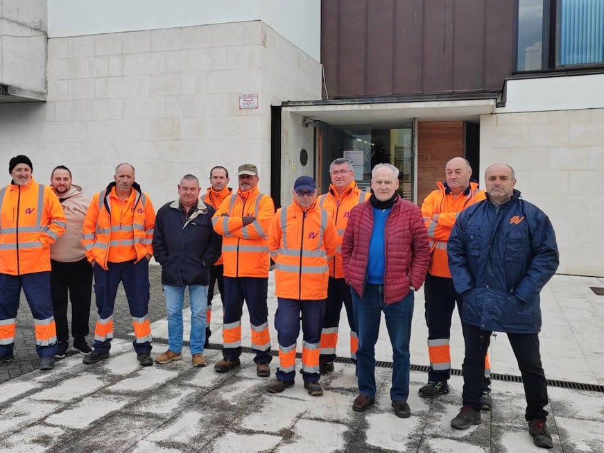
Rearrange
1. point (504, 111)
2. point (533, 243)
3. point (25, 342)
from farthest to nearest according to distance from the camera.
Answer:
point (504, 111) > point (25, 342) > point (533, 243)

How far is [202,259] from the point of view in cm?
558

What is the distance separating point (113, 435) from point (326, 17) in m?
11.6

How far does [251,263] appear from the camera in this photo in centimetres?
537

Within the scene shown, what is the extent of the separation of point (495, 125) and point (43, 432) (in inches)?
388

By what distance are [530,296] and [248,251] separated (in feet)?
7.57

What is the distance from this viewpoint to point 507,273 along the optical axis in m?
4.19

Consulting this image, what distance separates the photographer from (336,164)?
5.47 metres

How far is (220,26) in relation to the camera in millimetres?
11070

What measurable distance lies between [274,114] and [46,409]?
800cm

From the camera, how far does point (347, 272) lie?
15.6 ft

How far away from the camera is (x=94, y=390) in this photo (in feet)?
15.9

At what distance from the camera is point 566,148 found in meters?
11.4

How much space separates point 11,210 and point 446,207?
148 inches

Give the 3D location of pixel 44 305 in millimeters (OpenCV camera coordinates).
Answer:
(-2321, 715, 5486)

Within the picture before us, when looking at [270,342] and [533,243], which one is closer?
[533,243]

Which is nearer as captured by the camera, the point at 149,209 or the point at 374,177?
the point at 374,177

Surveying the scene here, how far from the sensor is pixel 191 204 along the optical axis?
18.3ft

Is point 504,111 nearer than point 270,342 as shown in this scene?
No

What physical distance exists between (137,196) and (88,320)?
1330mm

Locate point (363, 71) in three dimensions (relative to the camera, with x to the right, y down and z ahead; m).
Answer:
(1.32, -3.37, 13.63)

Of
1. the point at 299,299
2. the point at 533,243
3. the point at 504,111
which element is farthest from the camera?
the point at 504,111

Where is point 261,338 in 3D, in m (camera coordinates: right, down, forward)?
(-0.36, 0.98, 5.42)
